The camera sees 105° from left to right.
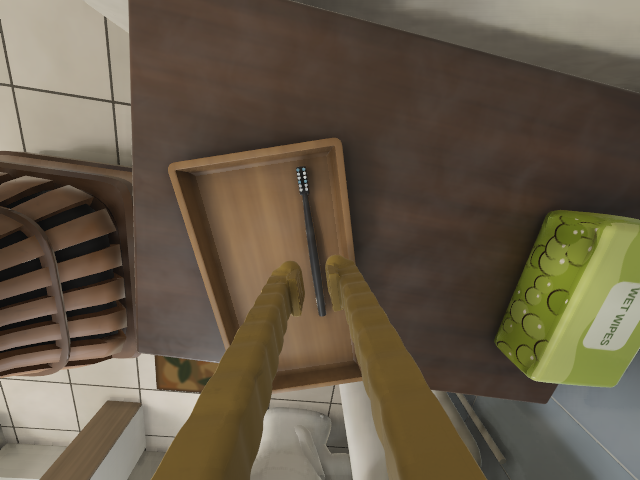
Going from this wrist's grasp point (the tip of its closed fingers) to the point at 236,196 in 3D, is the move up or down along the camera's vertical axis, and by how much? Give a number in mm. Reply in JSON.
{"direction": "up", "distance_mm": 85}

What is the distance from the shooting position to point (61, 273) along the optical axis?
50.3cm

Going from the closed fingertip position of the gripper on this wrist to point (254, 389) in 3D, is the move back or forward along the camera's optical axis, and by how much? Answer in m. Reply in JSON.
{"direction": "back", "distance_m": 0.137}

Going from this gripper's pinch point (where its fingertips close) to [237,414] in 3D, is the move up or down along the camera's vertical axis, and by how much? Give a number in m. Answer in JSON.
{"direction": "down", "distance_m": 0.019}

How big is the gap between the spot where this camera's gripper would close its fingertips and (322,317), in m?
0.107

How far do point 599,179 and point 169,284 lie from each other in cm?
52.1

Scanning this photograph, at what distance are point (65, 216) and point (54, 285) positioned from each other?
5.57 inches

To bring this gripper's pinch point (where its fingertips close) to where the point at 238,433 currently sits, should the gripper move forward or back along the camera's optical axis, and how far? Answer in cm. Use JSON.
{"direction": "back", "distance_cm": 15.5}

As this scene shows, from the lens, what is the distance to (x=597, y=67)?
0.969 ft

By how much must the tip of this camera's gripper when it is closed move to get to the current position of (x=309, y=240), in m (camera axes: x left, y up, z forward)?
(0.007, 0.037, 0.046)

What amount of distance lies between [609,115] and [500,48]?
0.136 metres

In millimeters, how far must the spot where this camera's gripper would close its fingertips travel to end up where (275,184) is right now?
113

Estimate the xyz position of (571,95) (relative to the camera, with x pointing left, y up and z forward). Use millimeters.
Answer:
(-261, 150, 255)

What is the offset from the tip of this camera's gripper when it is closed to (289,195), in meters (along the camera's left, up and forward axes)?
(0.029, 0.087, 0.039)

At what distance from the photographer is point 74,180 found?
1.825ft

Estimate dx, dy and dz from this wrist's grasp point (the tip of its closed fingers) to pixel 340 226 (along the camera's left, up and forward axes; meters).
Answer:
(-0.028, 0.053, 0.048)

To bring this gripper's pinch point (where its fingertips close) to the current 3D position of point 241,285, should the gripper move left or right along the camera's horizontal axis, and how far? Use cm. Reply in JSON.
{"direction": "left", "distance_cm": 9.1}

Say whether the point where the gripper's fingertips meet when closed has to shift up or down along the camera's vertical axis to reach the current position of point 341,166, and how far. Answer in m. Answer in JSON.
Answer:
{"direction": "up", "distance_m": 0.110}

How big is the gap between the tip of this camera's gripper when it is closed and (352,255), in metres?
0.060

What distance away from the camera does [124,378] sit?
1140mm
